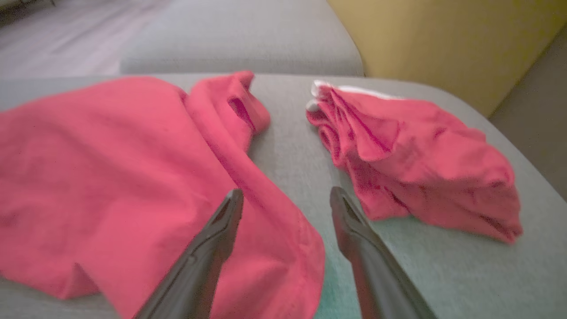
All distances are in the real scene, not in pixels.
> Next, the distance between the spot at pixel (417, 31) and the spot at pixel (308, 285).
Approx. 19.0 in.
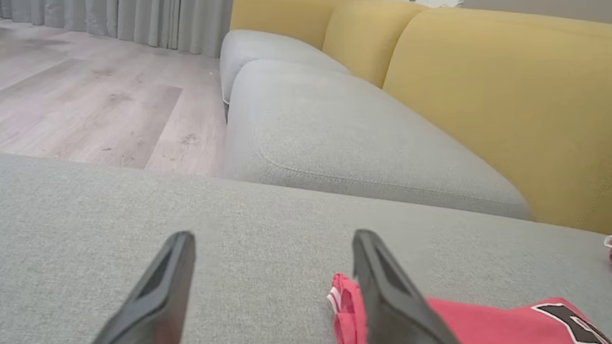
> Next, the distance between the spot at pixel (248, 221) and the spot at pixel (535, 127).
Approx. 29.9 in.
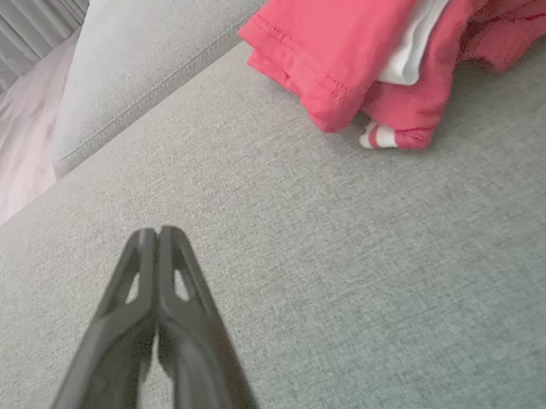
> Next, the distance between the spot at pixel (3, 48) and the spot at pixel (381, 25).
Approx. 154.3 in.
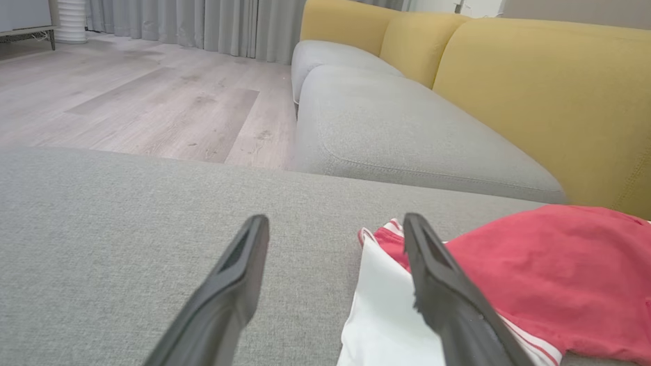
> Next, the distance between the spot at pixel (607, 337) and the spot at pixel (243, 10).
Approx. 146.2 in.
